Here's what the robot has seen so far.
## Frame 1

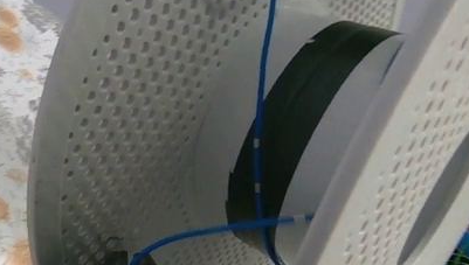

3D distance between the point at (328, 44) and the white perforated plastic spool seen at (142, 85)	5 cm.
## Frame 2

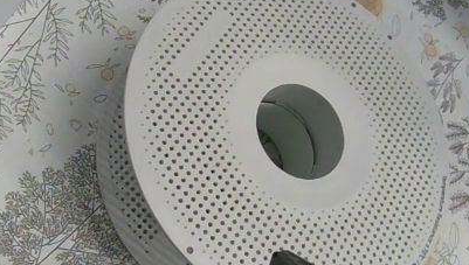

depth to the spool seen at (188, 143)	25 cm.
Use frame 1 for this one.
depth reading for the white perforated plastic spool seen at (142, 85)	13 cm.
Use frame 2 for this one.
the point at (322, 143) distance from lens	31 cm.
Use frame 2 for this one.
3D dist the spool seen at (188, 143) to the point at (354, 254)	10 cm.
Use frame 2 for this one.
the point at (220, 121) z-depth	26 cm.
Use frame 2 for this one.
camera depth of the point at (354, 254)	27 cm.
